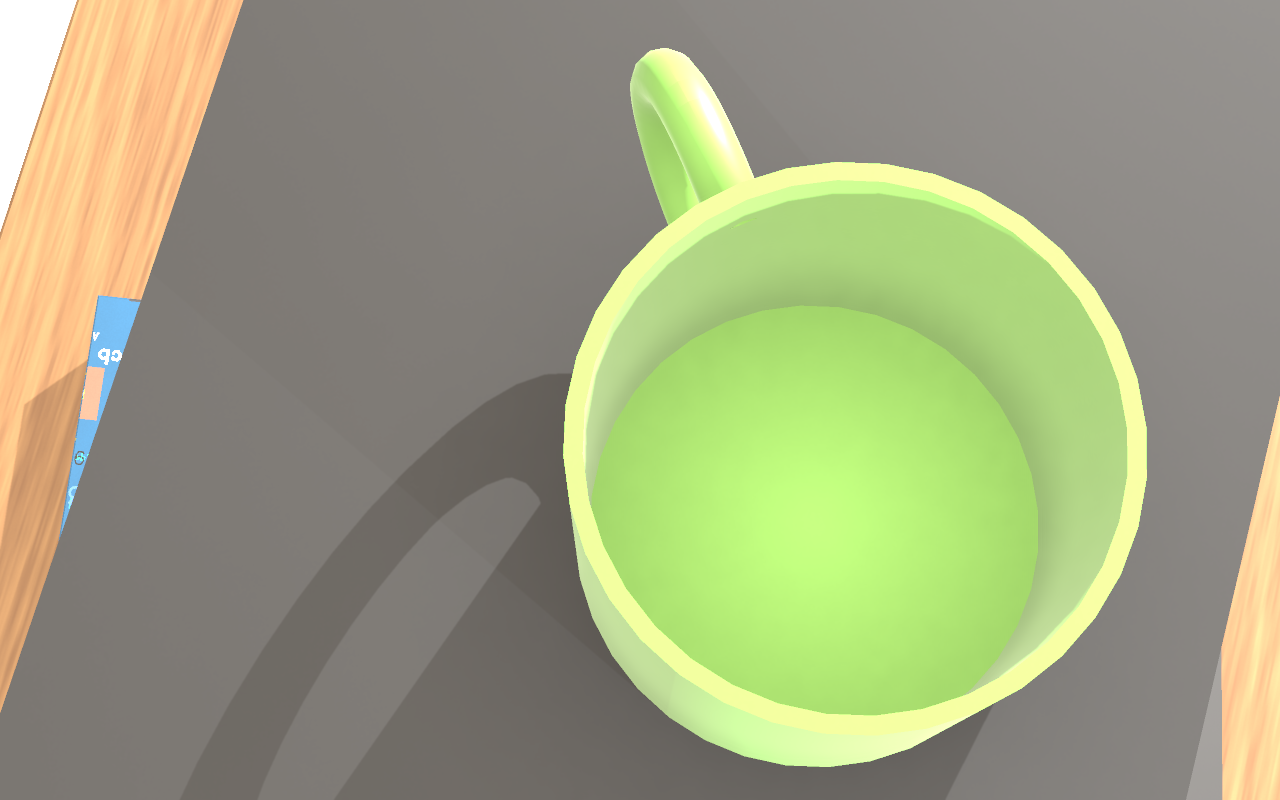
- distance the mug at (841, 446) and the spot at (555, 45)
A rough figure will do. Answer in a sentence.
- As the crow flies, the mug at (841, 446) to the spot at (555, 45) is 10 cm.
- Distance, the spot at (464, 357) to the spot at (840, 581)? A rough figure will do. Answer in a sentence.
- Measured point to point, the spot at (464, 357) and the spot at (840, 581) are 8 cm apart.
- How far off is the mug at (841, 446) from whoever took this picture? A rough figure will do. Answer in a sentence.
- The distance from the camera to the mug at (841, 446) comes out to 44 cm.
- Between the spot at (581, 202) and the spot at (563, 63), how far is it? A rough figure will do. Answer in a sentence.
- The spot at (563, 63) and the spot at (581, 202) sit about 3 cm from each other.
